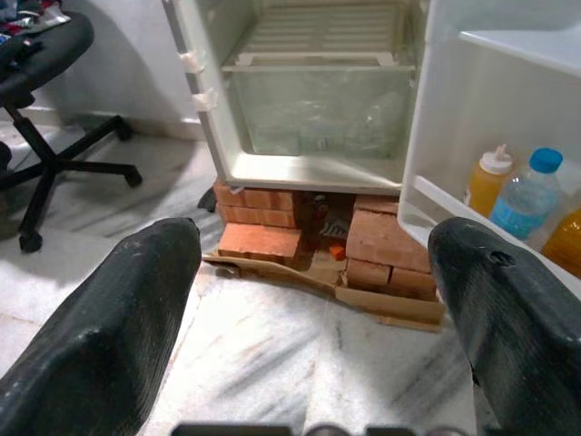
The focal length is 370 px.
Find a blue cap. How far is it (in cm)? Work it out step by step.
Position in the image: (546, 161)
Edges: (546, 148), (546, 173)
Size in the image = 173 - 148 = 25 px
Real size: about 2.7 cm
Depth = focal length * real size / size in the image = 370 * 2.7 / 25 = 40.0 cm
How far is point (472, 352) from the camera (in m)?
0.078
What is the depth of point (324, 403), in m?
0.745
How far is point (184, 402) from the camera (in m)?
0.775
